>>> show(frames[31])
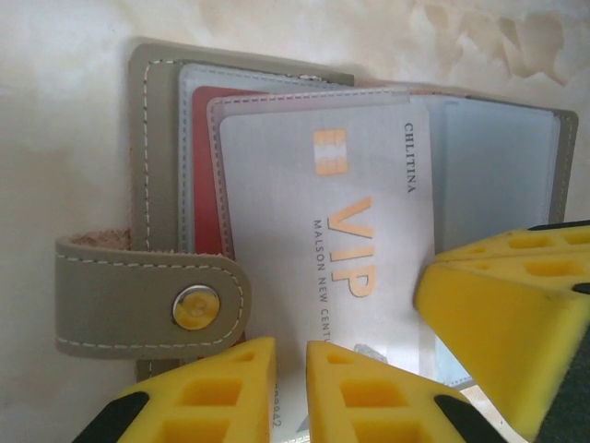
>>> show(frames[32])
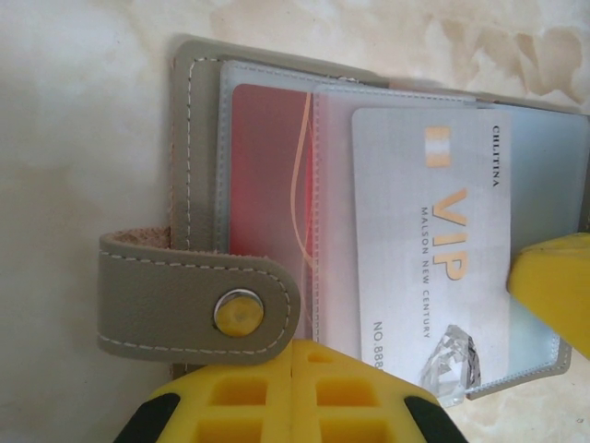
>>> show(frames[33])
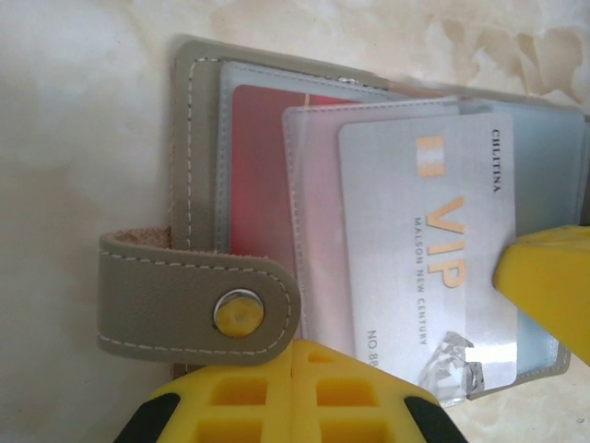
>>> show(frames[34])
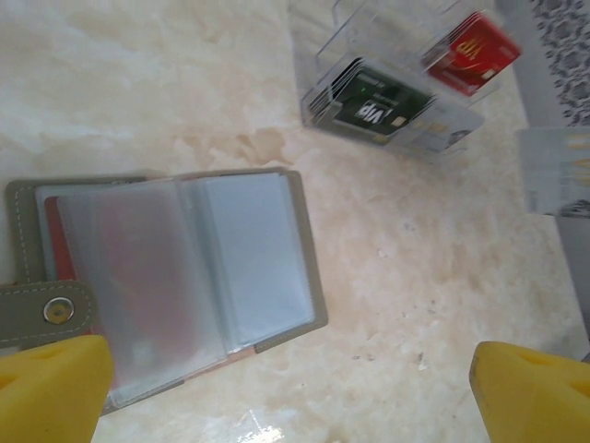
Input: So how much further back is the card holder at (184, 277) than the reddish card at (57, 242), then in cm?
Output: 2.8 cm.
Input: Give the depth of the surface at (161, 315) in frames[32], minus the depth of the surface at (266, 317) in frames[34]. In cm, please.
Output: -13.7 cm.
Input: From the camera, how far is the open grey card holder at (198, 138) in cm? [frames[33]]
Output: 8.5 cm.
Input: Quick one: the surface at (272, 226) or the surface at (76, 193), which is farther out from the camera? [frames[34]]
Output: The surface at (272, 226).
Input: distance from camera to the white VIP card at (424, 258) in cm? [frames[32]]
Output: 10.4 cm.
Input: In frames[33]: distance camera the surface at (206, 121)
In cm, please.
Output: 8.6 cm.
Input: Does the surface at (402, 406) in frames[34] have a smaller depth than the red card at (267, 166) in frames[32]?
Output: Nope.
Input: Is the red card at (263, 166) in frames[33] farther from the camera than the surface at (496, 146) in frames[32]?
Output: Nope.
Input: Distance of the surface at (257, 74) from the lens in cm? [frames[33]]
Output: 9.1 cm.
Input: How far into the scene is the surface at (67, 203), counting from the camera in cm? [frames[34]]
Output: 15.8 cm.
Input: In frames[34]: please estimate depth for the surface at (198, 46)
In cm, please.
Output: 22.8 cm.
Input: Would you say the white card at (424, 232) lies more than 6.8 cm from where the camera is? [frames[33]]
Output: Yep.
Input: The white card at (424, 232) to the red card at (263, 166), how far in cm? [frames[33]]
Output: 5.0 cm.
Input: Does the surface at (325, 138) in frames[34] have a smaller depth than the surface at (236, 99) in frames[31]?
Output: Nope.
